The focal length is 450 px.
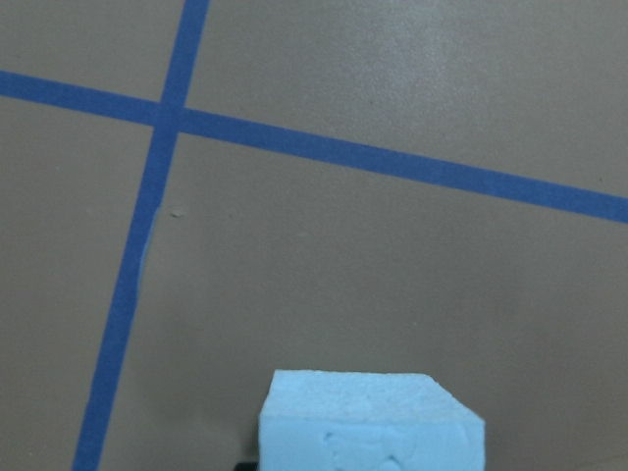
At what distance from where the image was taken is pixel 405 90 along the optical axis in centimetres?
18.6

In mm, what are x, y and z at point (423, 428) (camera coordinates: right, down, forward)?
(26, 46, 106)

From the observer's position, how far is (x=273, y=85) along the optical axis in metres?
0.19

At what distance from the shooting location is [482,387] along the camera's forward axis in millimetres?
178

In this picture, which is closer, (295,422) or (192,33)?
(295,422)

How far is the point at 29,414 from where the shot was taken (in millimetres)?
175

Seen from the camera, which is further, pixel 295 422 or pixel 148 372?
pixel 148 372

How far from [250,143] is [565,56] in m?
0.14

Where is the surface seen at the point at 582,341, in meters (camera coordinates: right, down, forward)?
(0.107, 0.043, 0.179)

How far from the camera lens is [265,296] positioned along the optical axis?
180 mm

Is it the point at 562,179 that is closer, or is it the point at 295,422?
the point at 295,422

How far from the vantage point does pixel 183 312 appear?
0.18 metres

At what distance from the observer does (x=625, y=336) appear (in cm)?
18.0

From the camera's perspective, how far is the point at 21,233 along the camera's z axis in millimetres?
181

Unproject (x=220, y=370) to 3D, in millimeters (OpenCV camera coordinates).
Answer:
(-37, 53, 177)

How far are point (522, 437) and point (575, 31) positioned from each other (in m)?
0.17

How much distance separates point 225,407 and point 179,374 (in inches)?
0.88

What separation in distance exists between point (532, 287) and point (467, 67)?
0.09 meters

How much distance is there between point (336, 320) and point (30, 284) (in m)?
0.12

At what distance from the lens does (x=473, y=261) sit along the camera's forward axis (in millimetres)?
181

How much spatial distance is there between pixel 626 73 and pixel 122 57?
0.688 ft
